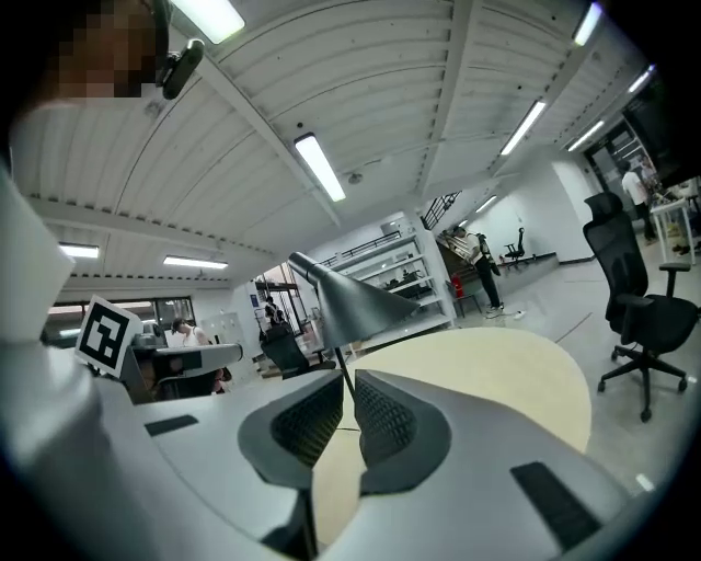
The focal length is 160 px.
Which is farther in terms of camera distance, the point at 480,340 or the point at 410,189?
the point at 410,189

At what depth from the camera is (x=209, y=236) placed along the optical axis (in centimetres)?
234.5

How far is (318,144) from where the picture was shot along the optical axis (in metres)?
1.269

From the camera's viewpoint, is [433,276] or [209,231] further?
[433,276]

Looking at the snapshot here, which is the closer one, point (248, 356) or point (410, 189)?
point (410, 189)

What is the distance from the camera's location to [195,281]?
3518mm

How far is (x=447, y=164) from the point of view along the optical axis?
8.560 feet

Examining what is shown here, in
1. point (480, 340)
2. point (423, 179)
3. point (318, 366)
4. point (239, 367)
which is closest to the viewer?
point (480, 340)

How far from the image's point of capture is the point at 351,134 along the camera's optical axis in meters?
1.597

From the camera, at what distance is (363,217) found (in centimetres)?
370.8

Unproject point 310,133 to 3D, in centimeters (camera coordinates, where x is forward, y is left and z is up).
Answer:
(116.4, 33.6, 138.0)

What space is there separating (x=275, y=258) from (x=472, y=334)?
4421 mm

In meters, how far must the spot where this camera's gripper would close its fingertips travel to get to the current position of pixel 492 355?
0.702

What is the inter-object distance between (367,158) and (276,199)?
4.989ft

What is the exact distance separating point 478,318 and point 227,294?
21.183 feet

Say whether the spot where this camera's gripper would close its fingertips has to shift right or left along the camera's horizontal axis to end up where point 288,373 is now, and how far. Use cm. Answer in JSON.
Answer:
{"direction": "left", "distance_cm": 64.3}

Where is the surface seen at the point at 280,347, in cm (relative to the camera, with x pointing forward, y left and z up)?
(201.0, 87.2, -80.9)

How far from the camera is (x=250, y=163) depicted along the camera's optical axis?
1502 millimetres

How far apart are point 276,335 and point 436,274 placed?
305.7 cm

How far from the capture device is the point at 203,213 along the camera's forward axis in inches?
71.38

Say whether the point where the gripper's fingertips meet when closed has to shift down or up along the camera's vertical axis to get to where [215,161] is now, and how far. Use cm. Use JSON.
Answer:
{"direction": "up", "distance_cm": 138.4}

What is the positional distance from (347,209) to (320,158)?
2028 millimetres

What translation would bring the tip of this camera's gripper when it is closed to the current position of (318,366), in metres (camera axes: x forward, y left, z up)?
(1.896, 0.375, -0.987)

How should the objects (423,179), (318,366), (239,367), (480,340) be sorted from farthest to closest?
(239,367) > (423,179) > (318,366) > (480,340)

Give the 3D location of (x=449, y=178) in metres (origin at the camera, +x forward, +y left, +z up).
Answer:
(3.138, -2.396, 2.543)

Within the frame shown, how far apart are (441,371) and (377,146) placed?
104.57 inches

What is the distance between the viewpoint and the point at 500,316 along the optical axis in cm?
216.7
